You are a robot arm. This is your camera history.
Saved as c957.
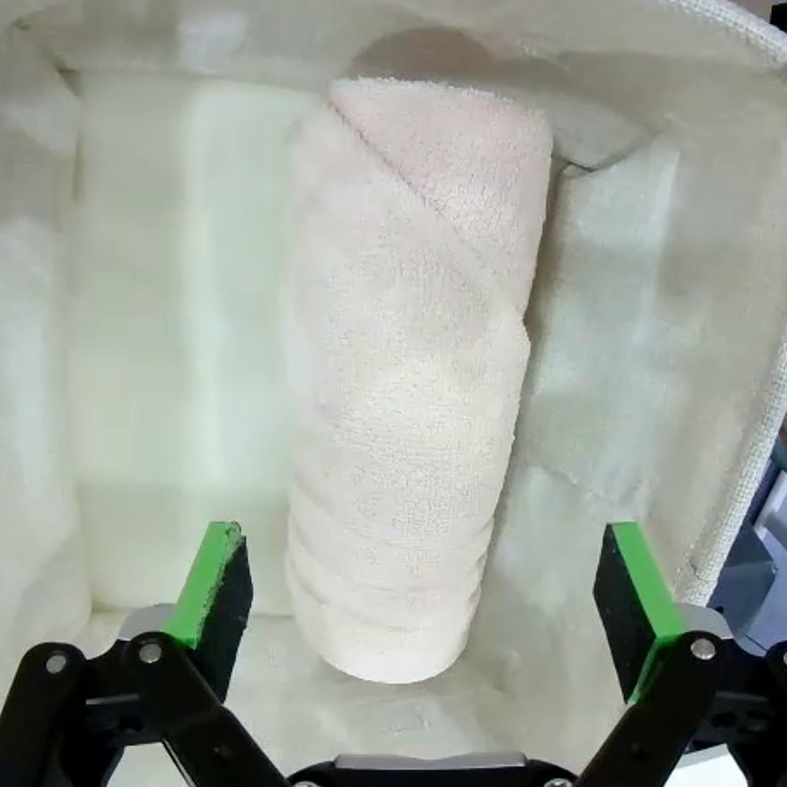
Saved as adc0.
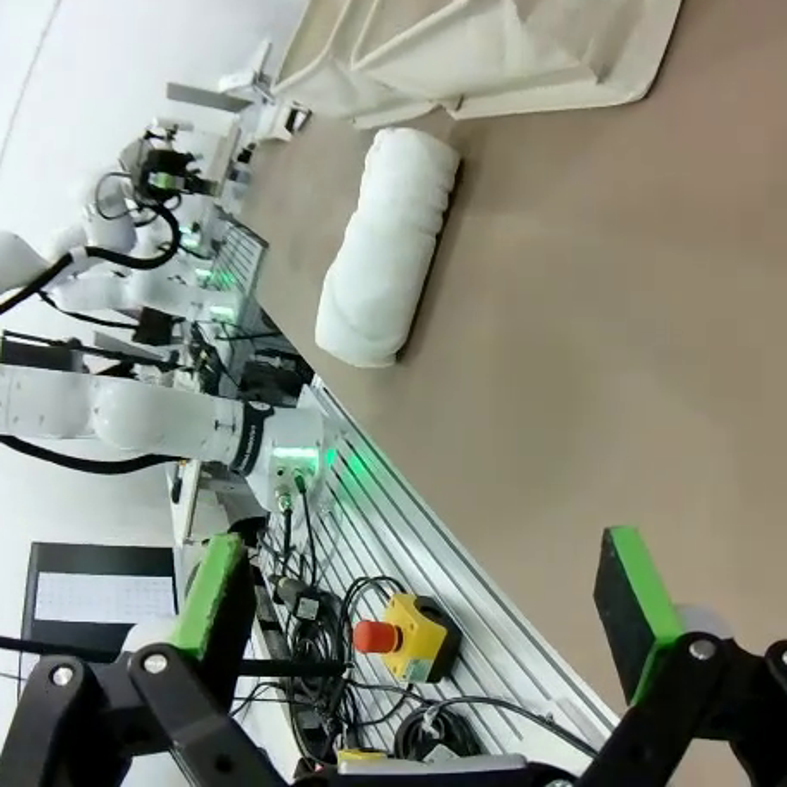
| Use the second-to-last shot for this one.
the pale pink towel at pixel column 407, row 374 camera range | 0.17 meters. |
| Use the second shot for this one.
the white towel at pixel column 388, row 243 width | 0.08 meters. |
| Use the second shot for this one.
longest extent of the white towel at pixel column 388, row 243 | 0.21 meters. |
